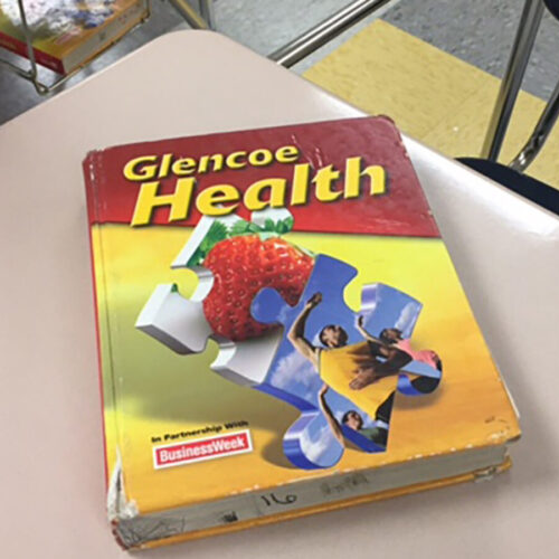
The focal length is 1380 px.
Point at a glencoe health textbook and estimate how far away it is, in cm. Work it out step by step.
Position in the image: (278, 332)
Opposite edges: (138, 144), (403, 493)
Size in the image = √((403 − 138)² + (493 − 144)²) = 438 px
Physical size ≈ 27.0 cm
Distance = focal length × physical size ÷ size in the image = 1380 × 27.0 ÷ 438 = 85.1 cm
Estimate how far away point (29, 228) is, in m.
0.930
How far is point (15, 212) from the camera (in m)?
0.939
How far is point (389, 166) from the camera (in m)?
0.960
